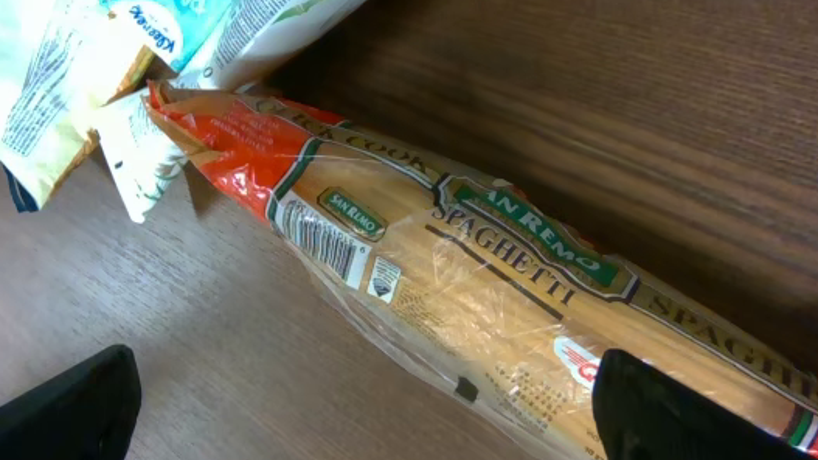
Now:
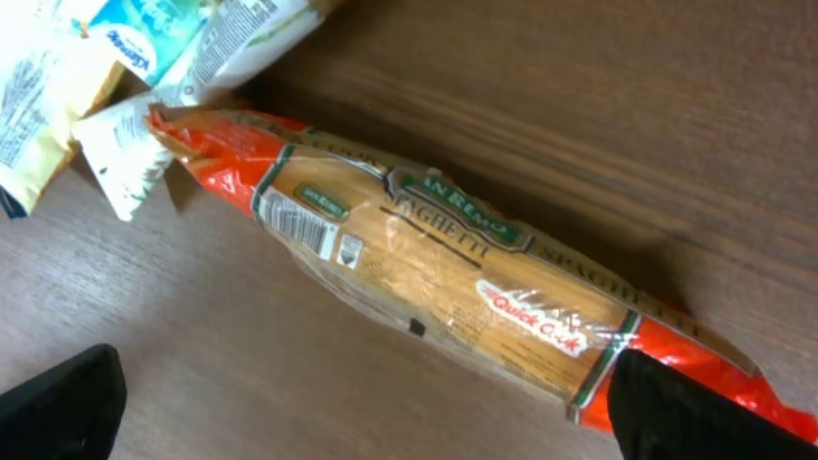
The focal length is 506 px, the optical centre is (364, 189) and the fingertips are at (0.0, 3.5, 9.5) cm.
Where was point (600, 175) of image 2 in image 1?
[734, 200]
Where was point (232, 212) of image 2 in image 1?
[253, 220]
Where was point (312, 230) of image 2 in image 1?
[338, 249]
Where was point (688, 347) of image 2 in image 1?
out of view
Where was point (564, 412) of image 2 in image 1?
out of view
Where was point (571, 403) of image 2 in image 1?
out of view
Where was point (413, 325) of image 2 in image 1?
[462, 385]
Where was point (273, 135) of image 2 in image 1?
[297, 127]
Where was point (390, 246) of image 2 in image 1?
[437, 278]
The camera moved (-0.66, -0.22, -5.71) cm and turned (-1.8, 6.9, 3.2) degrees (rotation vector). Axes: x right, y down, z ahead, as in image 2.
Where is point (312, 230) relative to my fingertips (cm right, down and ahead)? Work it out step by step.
Same point in image 1: (338, 249)
Lens distortion: small
With the camera's turn undone = (338, 249) rotated by (1.8, -6.9, -3.2) degrees = (279, 237)
Parallax in x = 279 - 312 = -33 px
Pixels from centre = 279 - 364 = -85 px
Depth = (focal length * move right - pixels from centre * move ahead) / parallax = (506 * (-0.66) - (-85) * (-5.71)) / (-33) = (-333.96 - 485.35) / (-33) = -819.31 / (-33) = 24.8 cm
Right of the camera = (x - centre x) * depth / focal length = (312 - 364) * 24.8 / 506 = -2.5 cm
Down from the camera = (y - centre y) * depth / focal length = (230 - 189) * 24.8 / 506 = 2.0 cm
From the fingertips = (right, down, depth) - fingertips = (-2.5, 2.0, 24.8) - (0.0, 3.5, 9.5) = (-2.5, -1.5, 15.3) cm
Would closing now pinch that exact spot? no
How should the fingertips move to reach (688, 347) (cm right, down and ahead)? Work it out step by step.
Same point in image 1: out of view, so can't triangulate
Depth by eye: about 19.6 cm
Right of the camera: about 12.7 cm
Down from the camera: about 6.2 cm
From the fingertips = (right, down, depth) - fingertips = (12.7, 6.2, 19.6) - (0.0, 3.5, 9.5) = (12.7, 2.7, 10.1) cm
Would closing now pinch that exact spot? no
